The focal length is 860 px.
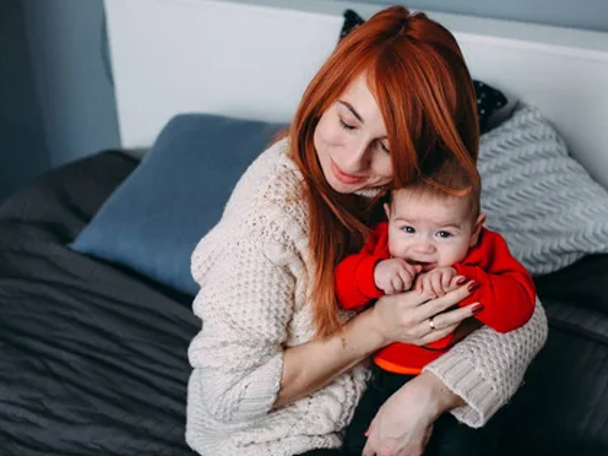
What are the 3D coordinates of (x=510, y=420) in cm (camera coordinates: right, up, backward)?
(33, -30, -136)

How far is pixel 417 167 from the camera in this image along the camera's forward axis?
43.2 inches

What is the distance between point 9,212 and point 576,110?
51.3 inches

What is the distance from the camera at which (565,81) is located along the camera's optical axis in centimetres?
171

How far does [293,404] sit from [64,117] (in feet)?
5.91

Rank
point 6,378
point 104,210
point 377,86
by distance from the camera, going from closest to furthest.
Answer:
point 377,86 → point 6,378 → point 104,210

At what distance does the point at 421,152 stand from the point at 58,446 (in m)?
0.75

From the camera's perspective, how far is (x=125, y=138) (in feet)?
8.28

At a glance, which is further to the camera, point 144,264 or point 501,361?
point 144,264

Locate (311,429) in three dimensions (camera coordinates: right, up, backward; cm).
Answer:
(1, -28, -120)

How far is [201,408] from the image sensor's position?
1288mm

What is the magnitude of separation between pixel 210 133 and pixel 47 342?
60 cm

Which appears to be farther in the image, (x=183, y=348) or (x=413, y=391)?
(x=183, y=348)

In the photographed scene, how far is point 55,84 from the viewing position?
2689 millimetres

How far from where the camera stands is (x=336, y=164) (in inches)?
44.4

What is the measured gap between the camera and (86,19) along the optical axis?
2.52 metres

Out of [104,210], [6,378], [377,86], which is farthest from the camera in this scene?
[104,210]

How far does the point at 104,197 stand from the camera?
2088mm

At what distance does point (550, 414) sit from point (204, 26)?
131 centimetres

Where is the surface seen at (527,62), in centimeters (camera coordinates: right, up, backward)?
(45, 33, -173)

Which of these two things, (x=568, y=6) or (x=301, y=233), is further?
(x=568, y=6)

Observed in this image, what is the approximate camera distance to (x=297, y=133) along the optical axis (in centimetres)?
118

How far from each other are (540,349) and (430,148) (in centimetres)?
43
